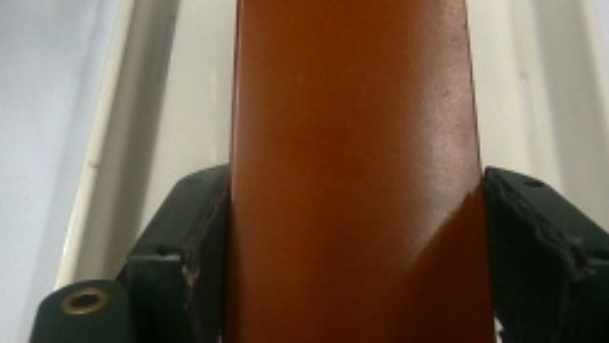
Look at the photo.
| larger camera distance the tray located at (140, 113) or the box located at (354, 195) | the tray |
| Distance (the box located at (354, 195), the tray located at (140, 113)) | 15 cm |
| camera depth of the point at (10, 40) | 22 cm |
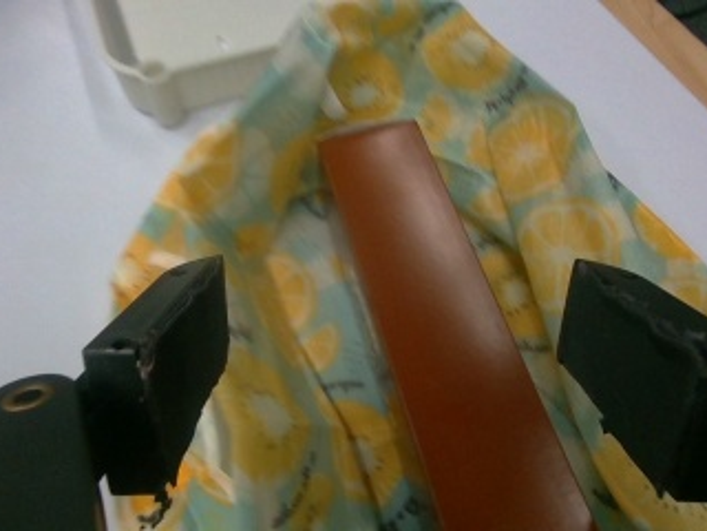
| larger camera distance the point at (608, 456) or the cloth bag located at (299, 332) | the cloth bag located at (299, 332) |
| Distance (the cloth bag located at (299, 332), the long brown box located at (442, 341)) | 8 cm |
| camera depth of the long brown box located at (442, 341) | 18 cm |
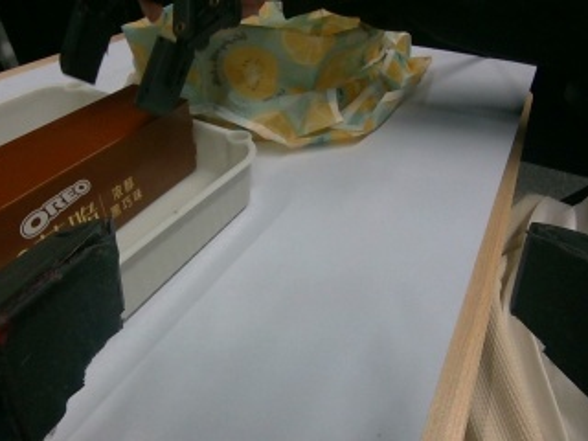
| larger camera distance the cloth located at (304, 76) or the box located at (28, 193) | the cloth |
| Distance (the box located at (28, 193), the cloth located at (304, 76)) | 22 cm |
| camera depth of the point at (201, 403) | 16 cm |
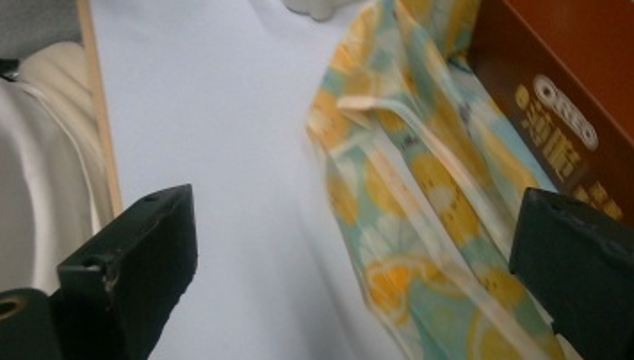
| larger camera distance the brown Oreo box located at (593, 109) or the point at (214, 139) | the point at (214, 139) |
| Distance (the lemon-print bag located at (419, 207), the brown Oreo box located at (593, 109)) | 8 cm |
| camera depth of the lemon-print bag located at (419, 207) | 18 cm |
